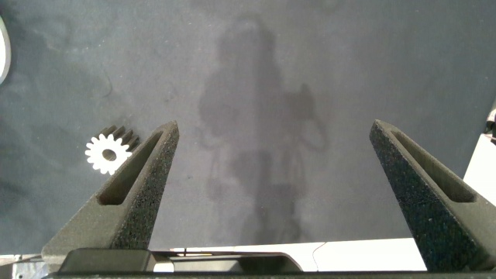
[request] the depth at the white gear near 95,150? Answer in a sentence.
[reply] I'd say 27.4 cm.
